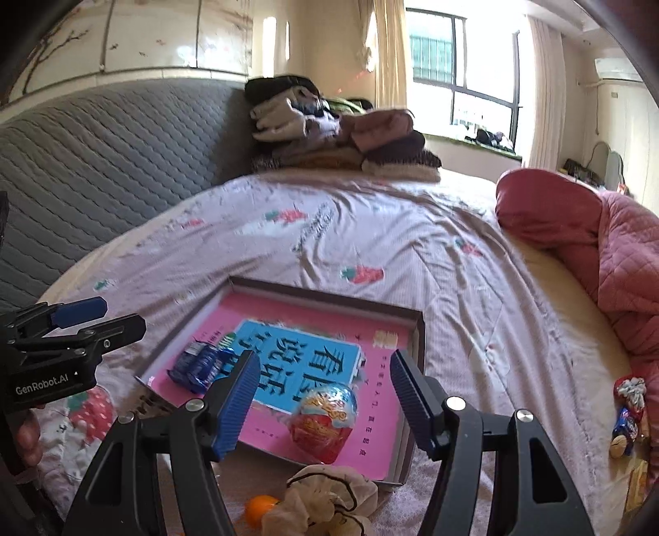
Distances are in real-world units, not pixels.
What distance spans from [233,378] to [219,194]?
882mm

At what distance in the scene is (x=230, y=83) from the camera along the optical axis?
992 millimetres

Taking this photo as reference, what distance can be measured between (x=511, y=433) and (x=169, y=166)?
111.3 cm

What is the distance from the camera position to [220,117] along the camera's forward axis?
96.5 centimetres

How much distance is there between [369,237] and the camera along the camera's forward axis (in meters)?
0.54

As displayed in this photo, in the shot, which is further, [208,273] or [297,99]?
[297,99]

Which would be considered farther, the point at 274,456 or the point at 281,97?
the point at 281,97

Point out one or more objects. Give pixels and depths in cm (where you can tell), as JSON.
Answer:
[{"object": "foil egg", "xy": [325, 420], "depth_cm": 18.2}, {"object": "beige cloth pouch", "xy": [329, 498], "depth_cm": 11.9}, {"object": "small orange ball", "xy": [259, 509]}, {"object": "pink quilt", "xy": [597, 247]}]

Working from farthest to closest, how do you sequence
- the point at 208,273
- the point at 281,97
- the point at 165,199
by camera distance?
the point at 281,97 > the point at 165,199 > the point at 208,273

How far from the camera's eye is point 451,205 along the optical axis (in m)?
0.70

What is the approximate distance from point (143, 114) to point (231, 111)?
1.837ft

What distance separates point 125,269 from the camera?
437 mm

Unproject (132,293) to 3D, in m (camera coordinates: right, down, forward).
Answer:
(-0.374, 0.010, 0.381)

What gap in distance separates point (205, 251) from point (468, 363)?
0.53 meters

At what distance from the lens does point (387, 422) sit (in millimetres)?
221

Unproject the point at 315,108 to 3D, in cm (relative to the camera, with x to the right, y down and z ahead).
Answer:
(-6.4, -102.0, 117.0)

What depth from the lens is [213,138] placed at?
956 mm

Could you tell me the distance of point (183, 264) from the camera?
0.46 meters
